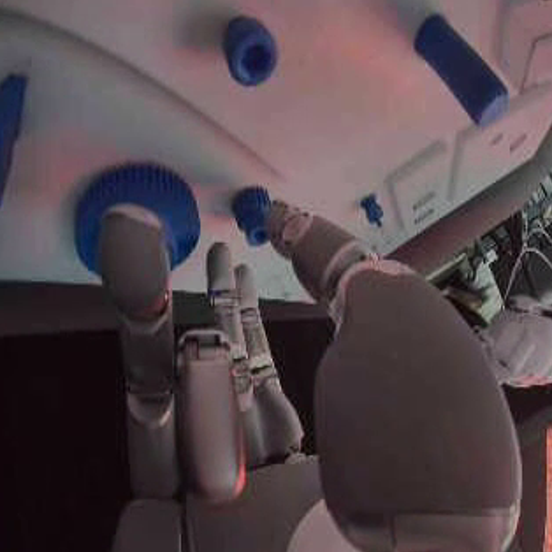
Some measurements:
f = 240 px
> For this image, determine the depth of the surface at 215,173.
11.1 centimeters.
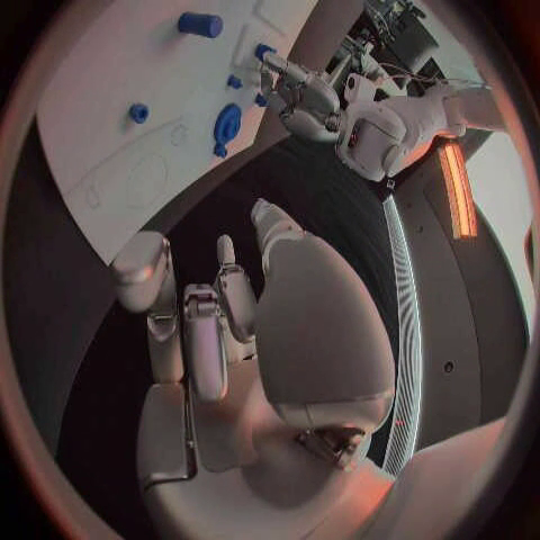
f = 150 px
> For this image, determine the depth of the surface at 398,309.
117.2 centimeters.
